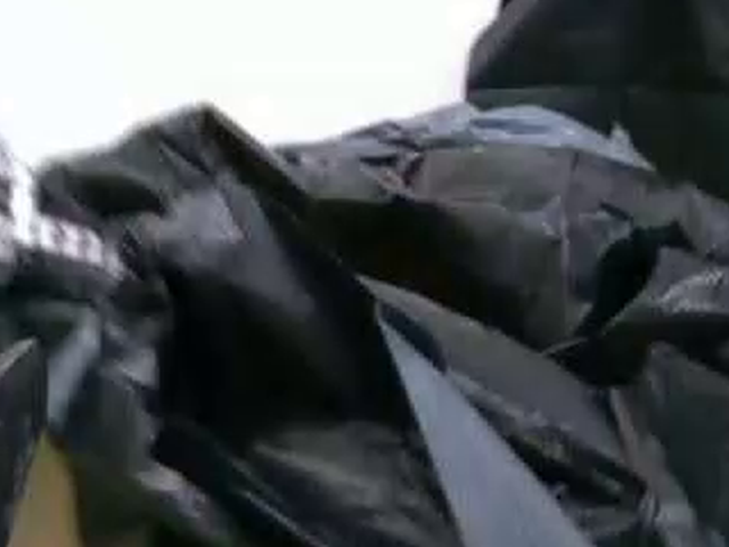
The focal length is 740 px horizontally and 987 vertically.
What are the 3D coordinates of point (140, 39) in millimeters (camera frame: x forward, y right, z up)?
(630, -195, 151)

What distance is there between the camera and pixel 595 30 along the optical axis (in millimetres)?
458

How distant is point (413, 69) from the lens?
1.769 feet

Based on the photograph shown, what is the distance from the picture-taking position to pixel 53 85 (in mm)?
680

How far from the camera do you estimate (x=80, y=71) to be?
2.179 feet

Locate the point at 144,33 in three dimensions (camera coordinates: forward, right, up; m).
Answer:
(0.626, -0.189, 0.154)

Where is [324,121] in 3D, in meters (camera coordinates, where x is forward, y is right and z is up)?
(0.574, -0.033, 0.086)

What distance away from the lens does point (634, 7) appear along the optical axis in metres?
0.453

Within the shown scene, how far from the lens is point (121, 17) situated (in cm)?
63.2

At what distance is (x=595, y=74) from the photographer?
46.4 cm

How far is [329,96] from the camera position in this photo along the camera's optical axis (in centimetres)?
57.0

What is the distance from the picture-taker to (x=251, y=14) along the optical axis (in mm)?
582
